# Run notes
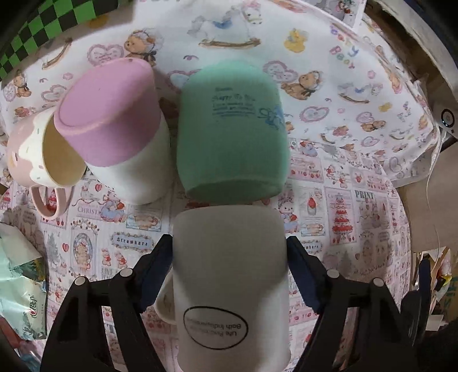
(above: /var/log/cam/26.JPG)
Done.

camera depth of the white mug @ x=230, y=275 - 78 millimeters
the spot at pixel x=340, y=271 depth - 167 millimeters
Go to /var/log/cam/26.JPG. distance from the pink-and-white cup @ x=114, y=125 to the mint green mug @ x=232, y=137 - 62 millimeters
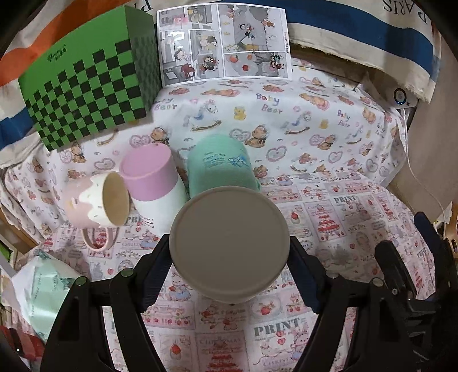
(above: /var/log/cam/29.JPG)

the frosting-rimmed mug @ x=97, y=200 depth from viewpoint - 180 millimeters
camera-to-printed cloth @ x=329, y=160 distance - 295 millimeters
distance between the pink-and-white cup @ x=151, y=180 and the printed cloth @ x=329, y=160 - 306 millimeters
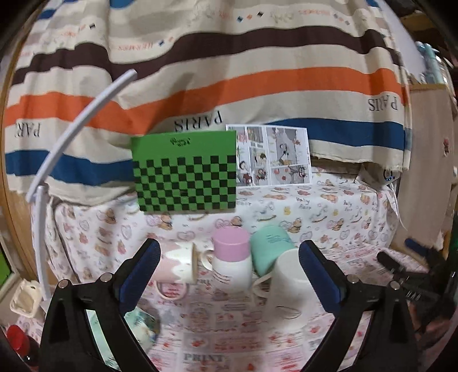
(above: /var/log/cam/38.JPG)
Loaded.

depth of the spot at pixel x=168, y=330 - 193 millimeters
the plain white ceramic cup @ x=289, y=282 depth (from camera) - 177 millimeters
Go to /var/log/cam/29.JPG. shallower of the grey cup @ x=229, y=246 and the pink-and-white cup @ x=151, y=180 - The grey cup
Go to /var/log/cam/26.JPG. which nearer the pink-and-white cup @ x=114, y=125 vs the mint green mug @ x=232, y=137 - The pink-and-white cup
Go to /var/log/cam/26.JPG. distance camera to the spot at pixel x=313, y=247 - 170 millimeters
